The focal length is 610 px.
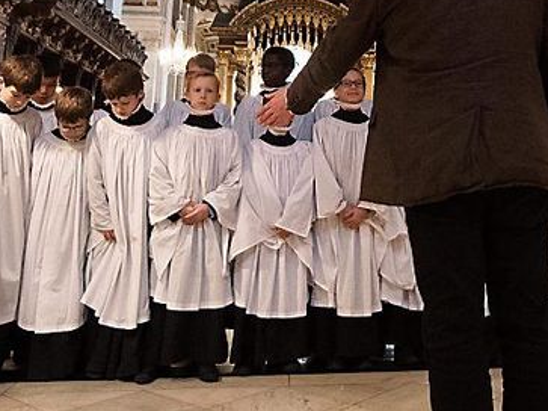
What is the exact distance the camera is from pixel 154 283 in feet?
10.7

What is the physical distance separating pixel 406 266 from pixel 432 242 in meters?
1.64

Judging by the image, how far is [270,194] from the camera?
3.34 meters

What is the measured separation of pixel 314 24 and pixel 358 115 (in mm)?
18716

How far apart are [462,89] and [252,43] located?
813 inches

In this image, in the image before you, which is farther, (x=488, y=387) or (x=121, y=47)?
(x=121, y=47)

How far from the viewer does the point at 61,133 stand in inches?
130

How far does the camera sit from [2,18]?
8.77 m

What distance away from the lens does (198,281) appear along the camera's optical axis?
3.23 metres

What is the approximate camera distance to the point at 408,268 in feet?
10.5

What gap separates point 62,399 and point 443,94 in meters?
2.13

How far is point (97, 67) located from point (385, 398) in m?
11.7

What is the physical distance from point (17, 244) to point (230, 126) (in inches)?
47.8

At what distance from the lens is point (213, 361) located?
3155 mm

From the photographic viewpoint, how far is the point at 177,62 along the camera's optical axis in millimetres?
17770

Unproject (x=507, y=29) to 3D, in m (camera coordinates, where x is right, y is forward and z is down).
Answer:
(0.62, 1.49, -0.47)

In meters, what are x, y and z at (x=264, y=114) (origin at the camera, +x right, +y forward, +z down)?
(-0.02, 1.86, -0.29)

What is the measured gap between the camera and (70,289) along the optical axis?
10.4ft

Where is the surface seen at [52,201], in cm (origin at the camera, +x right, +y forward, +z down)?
(-110, 324, -5)
